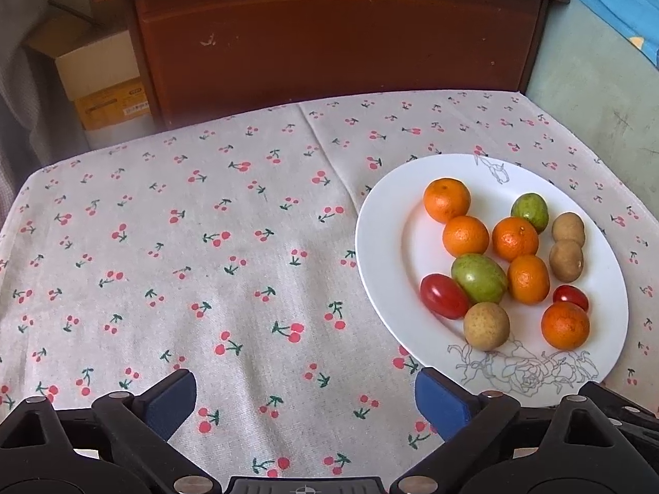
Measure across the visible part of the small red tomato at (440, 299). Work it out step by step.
Real span ~ 2.1 cm
Endpoints: (431, 310), (456, 283)
Span in pixels = sqrt((456 - 431)**2 + (310 - 283)**2) = 37 px
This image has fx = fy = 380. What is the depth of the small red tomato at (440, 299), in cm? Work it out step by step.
Distance from the camera = focal length * real span / span in pixels = 380 * 2.1 / 37 = 21.6 cm
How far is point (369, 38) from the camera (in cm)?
32.1
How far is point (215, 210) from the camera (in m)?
0.27
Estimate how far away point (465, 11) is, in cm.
30.0
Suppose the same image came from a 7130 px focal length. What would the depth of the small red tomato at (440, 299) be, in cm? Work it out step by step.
Distance from the camera = focal length * real span / span in pixels = 7130 * 2.1 / 37 = 404.7 cm
